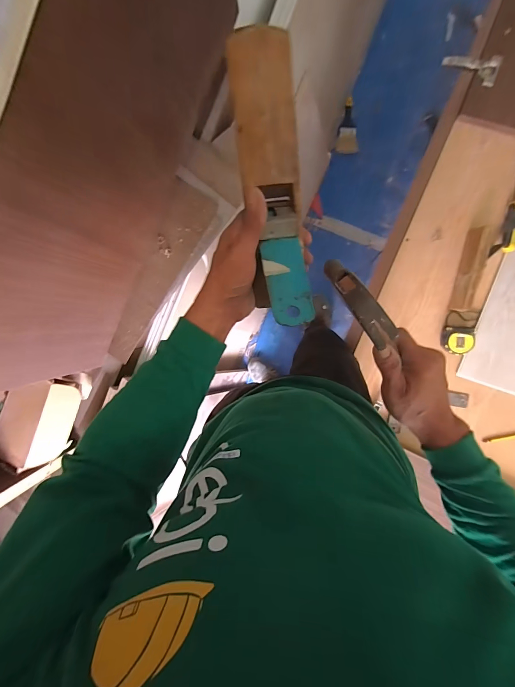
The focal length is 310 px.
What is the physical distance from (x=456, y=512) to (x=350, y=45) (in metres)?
1.575

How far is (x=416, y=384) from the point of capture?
36.0 centimetres

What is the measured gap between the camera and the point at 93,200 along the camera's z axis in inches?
19.45

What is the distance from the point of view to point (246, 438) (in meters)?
0.344

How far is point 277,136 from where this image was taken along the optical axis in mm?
328

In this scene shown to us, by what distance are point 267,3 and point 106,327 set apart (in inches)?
34.94

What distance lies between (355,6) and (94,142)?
48.70 inches

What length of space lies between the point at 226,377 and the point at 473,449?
99.0cm

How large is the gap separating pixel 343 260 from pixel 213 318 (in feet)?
3.794

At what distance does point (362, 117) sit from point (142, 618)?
170.8 cm

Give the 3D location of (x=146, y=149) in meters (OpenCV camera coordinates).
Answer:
(-0.195, -0.340, 0.542)

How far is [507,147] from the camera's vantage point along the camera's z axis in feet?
2.415

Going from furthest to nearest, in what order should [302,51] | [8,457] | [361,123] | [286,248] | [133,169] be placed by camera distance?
[361,123] → [302,51] → [8,457] → [133,169] → [286,248]

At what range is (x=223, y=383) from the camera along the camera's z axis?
1267 mm

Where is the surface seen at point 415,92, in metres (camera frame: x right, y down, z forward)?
(0.669, -1.060, 1.312)

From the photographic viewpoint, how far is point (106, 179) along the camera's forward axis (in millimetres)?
498

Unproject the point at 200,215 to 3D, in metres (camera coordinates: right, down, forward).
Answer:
(-0.140, -0.316, 0.767)

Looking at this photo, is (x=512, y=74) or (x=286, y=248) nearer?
(x=286, y=248)

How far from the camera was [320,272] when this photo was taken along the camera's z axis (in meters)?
1.375

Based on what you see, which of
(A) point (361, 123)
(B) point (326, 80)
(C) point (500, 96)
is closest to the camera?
(C) point (500, 96)

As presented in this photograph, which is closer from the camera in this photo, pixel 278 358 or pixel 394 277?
pixel 394 277

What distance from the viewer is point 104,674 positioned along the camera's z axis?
15.2 centimetres

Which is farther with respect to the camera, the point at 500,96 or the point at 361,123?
the point at 361,123
